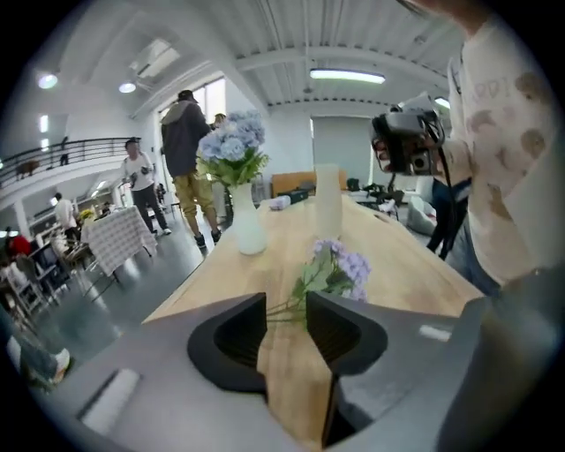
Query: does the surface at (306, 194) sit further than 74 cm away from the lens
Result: Yes.
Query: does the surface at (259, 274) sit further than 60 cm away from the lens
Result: No.
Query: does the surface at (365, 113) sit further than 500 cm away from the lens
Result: No.
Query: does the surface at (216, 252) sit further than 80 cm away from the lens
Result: No.
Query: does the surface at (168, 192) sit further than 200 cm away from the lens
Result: Yes.
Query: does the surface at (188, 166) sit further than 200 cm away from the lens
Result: No.
